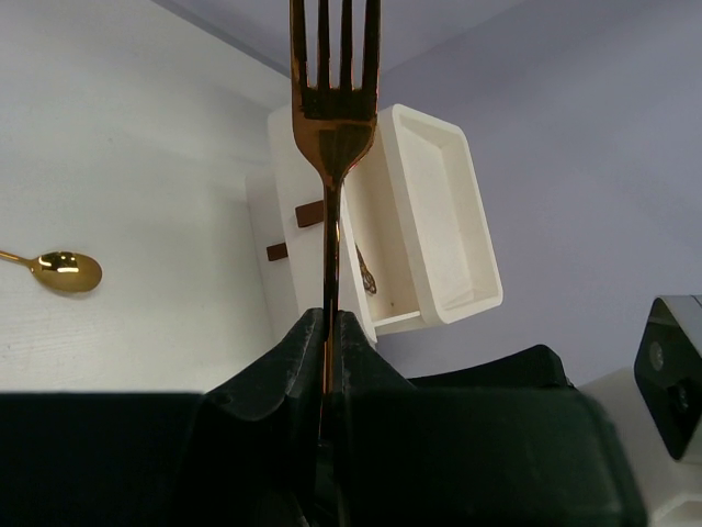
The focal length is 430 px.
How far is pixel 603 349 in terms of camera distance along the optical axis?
665 millimetres

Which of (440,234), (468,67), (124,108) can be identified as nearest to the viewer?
(124,108)

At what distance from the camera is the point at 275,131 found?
483 mm

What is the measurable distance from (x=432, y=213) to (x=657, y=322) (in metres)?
0.432

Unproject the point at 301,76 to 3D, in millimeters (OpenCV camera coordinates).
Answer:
(-14, -58, 127)

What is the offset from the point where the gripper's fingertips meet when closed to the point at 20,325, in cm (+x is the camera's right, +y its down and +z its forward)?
(-27.3, 3.0, 21.2)

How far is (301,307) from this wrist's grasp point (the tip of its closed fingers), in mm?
322

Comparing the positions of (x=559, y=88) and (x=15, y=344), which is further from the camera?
(x=559, y=88)

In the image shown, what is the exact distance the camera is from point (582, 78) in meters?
0.686

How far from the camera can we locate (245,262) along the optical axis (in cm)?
59.9

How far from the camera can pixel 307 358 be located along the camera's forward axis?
0.098 m

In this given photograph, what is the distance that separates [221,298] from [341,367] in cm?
48.5

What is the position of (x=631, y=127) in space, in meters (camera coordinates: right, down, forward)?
(0.436, -0.218, 0.649)

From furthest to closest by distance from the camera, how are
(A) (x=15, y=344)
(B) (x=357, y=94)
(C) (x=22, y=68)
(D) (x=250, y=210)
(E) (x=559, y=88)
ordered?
(E) (x=559, y=88) → (D) (x=250, y=210) → (C) (x=22, y=68) → (A) (x=15, y=344) → (B) (x=357, y=94)

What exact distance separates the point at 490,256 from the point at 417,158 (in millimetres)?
178

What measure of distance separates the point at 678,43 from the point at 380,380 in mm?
798

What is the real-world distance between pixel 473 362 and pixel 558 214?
298mm

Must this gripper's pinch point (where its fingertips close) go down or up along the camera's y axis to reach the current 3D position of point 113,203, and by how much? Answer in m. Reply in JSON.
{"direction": "up", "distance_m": 0.088}

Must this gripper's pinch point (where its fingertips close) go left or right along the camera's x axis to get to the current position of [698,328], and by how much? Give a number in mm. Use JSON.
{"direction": "right", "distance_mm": 113}

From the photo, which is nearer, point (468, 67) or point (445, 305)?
point (445, 305)

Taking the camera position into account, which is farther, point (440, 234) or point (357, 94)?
point (440, 234)

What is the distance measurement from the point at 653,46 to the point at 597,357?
1.569 ft

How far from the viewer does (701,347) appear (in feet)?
0.416

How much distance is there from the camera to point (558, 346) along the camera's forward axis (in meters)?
0.704

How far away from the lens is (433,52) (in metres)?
0.828

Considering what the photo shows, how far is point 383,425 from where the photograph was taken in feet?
0.105

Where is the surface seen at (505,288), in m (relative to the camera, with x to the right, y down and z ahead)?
(0.278, 0.032, 0.752)
